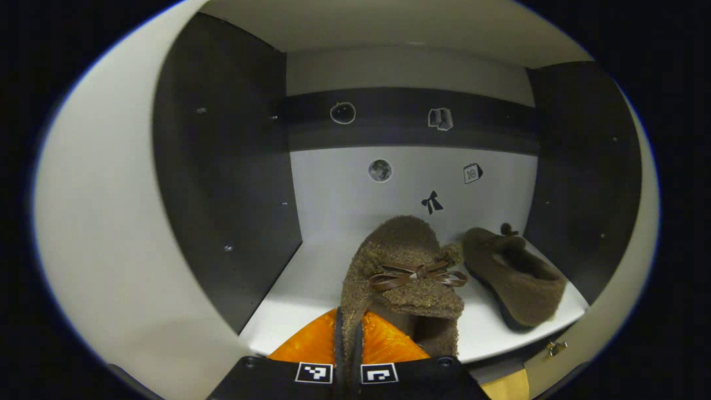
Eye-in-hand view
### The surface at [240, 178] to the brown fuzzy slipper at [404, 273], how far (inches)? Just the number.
7.8

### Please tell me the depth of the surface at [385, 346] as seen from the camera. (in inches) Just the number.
3.2

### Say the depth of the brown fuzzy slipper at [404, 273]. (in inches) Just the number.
5.1

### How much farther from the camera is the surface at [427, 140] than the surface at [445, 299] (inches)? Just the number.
8.0

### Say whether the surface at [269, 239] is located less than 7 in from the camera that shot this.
No.

